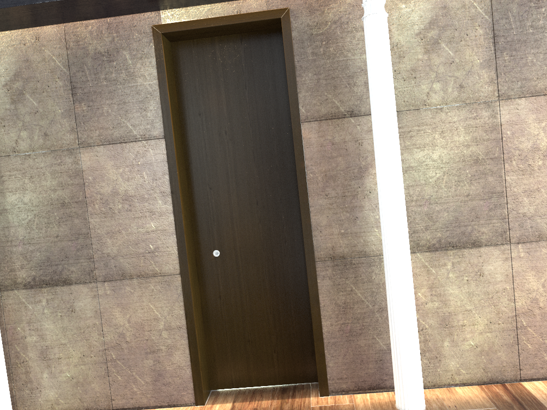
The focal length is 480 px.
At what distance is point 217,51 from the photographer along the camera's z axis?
144 inches

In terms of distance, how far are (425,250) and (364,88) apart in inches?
48.2

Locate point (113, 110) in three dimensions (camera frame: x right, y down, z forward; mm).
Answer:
(-1164, -687, 3511)

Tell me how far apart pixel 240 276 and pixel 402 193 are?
1414 millimetres

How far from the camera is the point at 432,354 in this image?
3.47m

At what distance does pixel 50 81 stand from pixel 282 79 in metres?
1.70

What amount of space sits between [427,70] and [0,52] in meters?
3.08

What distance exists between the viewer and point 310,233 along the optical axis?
11.4 feet

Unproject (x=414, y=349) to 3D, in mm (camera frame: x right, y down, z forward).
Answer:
(927, 951, 3174)

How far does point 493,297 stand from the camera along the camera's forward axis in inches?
135

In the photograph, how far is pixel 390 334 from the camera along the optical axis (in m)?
3.25

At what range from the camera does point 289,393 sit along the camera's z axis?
3648 mm

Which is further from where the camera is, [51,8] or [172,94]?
[172,94]

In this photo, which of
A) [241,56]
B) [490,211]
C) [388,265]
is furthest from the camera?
[241,56]

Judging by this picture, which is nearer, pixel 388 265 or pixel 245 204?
pixel 388 265

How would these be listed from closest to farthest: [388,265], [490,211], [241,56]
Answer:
[388,265], [490,211], [241,56]

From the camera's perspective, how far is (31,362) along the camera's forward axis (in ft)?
12.1

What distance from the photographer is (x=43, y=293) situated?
3.63m

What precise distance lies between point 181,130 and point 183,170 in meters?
0.31

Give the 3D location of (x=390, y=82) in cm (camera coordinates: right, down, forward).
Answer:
(75, -78, 310)

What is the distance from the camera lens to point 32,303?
3.64 meters

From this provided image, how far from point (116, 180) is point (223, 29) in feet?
4.45
